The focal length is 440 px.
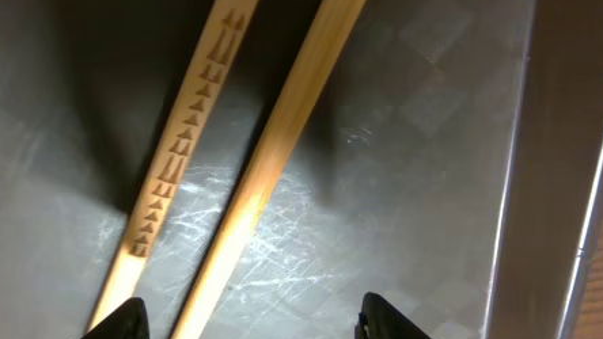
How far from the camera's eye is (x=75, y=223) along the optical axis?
0.105m

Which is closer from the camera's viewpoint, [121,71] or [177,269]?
[121,71]

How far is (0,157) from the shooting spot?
0.094m

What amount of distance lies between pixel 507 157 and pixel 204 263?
3.28 inches

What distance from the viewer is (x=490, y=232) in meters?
0.130

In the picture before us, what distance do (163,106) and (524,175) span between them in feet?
0.306

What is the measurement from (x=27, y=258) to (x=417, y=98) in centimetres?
10.6

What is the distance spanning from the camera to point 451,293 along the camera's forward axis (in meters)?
0.137

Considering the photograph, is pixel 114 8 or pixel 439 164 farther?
pixel 439 164

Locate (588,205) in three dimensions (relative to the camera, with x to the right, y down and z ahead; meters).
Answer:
(0.074, 0.009, 0.124)

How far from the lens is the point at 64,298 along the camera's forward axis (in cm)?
11.4

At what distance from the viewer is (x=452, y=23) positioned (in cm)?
10.1

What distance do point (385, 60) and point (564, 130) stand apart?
0.051 m

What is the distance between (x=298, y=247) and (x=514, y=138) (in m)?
0.061

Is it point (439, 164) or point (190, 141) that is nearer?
point (190, 141)

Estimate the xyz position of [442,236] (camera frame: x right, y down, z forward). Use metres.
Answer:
(0.038, 0.019, 0.127)

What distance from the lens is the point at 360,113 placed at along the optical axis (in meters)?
0.107

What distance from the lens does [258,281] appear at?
12.3 centimetres

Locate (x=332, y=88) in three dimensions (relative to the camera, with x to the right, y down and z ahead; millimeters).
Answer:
(7, -18, 103)

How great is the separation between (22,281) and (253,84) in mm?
81

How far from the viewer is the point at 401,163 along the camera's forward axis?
115 mm
